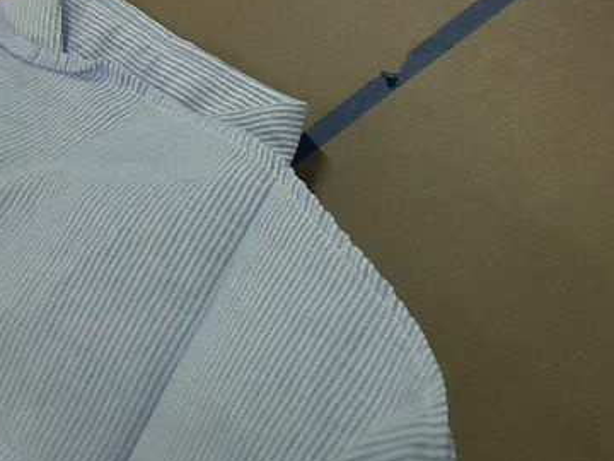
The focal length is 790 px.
Prompt: Say the depth of point column 217, row 74. Roughly is fine.
Response: approx. 0.31 m

Prompt: I need to know: is point column 532, row 263 over 0.1 m from the camera? (Y/N)
Response: Y

Prompt: Work out how far point column 323, row 101 is from the camera's viewpoint. Roughly is fine.
Response: approx. 0.30 m

Prompt: Is point column 270, row 134 less than 0.1 m out from the lens? (Y/N)
Response: N

Prompt: What is the distance between the camera and point column 2, row 347? Roughly is fine.
Response: approx. 0.27 m

Prompt: Let me know the depth of point column 77, row 337. Roughly is fine.
Response: approx. 0.25 m

Prompt: Please tell me the depth of point column 398, row 58 as seen from the camera. Roughly is fine.
Response: approx. 0.29 m

